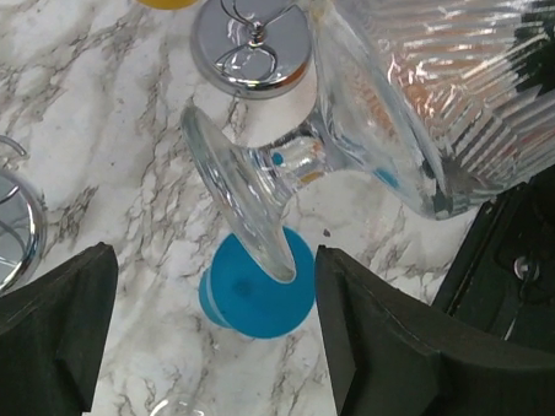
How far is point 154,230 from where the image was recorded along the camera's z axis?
0.509 m

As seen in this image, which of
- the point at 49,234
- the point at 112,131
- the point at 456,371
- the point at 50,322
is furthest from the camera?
the point at 112,131

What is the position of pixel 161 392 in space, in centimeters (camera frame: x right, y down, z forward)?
(-11.6, 18.4, 47.4)

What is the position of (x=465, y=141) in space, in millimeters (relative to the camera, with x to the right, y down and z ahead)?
(39, -14, 103)

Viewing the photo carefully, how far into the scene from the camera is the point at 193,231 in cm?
51.7

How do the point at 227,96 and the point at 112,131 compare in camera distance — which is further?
the point at 227,96

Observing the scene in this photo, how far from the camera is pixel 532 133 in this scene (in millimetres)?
104

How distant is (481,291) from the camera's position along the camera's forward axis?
56.5 cm

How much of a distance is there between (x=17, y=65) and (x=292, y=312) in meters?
0.423

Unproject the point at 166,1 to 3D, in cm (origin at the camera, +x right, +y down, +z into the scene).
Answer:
(-8.8, -16.4, 37.1)

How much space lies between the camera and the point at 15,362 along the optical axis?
0.081 meters

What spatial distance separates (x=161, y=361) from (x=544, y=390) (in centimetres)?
47.6

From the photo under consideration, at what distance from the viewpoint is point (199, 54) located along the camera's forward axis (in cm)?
55.9

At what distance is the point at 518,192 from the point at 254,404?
39.6cm

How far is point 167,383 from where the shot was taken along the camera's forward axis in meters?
0.477

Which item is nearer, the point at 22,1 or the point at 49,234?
the point at 49,234

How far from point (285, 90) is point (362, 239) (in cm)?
19.7

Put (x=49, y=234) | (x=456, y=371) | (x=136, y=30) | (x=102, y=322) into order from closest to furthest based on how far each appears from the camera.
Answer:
(x=456, y=371) < (x=102, y=322) < (x=49, y=234) < (x=136, y=30)

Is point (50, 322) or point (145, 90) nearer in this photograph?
point (50, 322)

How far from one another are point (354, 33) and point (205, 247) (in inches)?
16.96

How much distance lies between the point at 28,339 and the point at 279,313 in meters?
0.272

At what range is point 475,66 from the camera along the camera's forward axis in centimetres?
9.7

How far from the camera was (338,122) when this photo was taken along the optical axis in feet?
0.386
